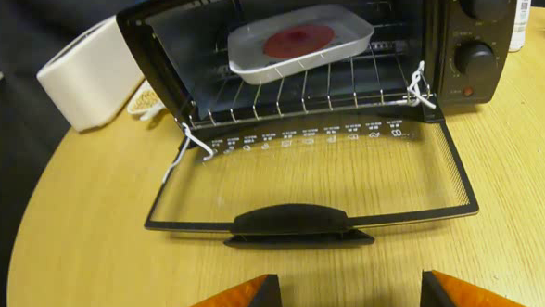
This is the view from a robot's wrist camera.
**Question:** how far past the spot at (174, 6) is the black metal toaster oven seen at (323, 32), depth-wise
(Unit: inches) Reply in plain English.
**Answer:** Roughly 3.8 inches.

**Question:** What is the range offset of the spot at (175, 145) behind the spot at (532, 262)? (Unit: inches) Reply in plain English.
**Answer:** The spot at (175, 145) sits 9.1 inches further back.

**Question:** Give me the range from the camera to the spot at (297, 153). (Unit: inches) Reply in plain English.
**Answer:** That's 12.0 inches.

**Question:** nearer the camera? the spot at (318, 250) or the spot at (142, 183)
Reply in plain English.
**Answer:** That would be the spot at (318, 250).

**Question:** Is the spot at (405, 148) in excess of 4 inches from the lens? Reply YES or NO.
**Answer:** YES.

